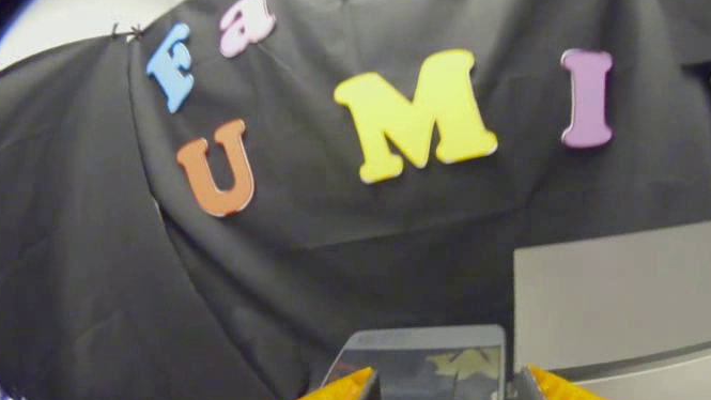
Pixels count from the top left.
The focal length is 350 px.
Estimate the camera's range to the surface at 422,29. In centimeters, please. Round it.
roughly 77 cm
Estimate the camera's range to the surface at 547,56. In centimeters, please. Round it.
roughly 68 cm
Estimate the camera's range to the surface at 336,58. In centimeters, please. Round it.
roughly 85 cm
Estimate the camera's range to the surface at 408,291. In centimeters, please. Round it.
roughly 96 cm
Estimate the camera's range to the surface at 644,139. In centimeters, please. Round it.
roughly 62 cm
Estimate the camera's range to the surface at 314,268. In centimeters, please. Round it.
roughly 105 cm
